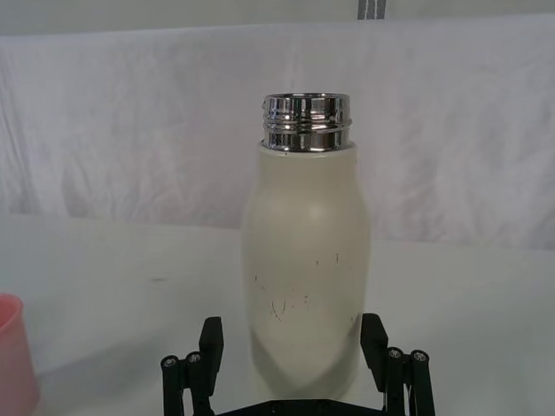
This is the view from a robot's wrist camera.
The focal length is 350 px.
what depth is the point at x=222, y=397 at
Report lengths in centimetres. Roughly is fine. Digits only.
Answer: 27
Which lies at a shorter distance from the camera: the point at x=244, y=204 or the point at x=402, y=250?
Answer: point at x=402, y=250
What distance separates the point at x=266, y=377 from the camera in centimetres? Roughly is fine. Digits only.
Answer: 20
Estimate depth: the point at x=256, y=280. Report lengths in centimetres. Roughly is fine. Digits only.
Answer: 18
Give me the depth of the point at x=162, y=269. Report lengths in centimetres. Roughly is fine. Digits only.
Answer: 45
